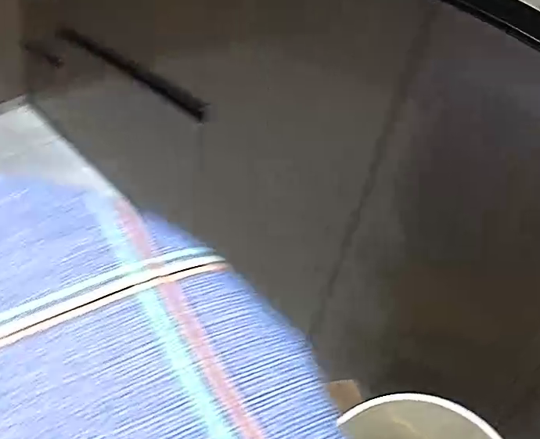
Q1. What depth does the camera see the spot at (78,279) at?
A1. About 26.2 cm.

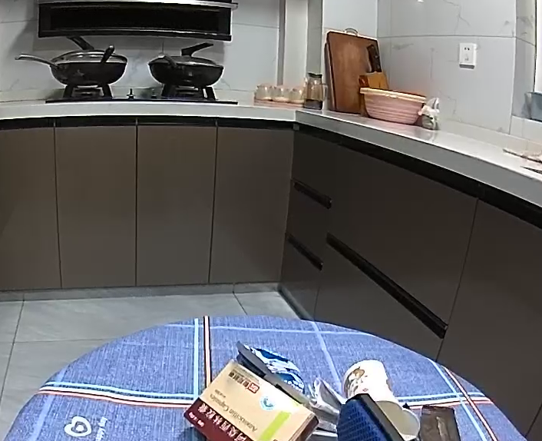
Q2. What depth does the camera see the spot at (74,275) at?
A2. About 173.2 cm.

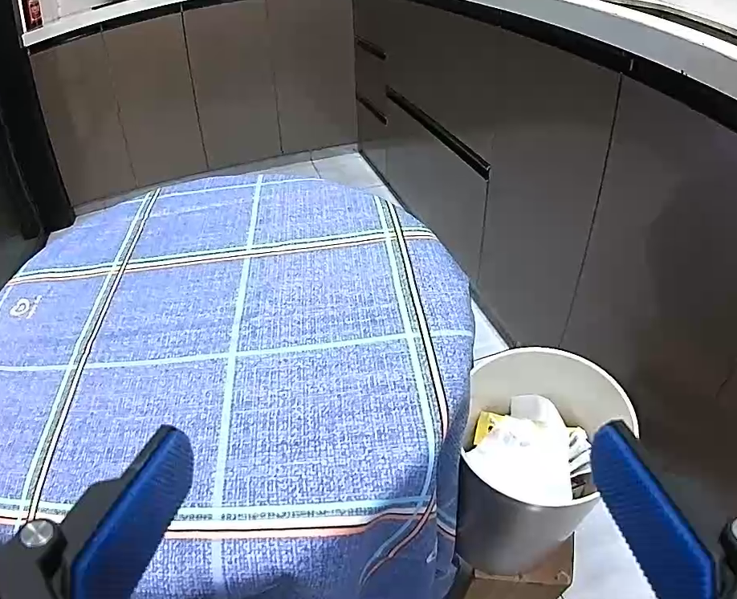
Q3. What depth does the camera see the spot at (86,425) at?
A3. About 34.6 cm.

